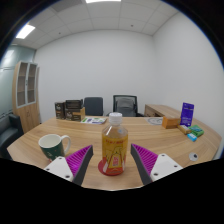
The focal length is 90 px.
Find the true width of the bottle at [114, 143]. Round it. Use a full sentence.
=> Measured across, the bottle at [114, 143] comes to 5 cm.
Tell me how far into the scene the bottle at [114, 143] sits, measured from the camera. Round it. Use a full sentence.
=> In camera coordinates, the bottle at [114, 143] has a depth of 17 cm.
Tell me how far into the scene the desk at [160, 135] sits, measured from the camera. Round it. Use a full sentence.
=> In camera coordinates, the desk at [160, 135] has a depth of 44 cm.
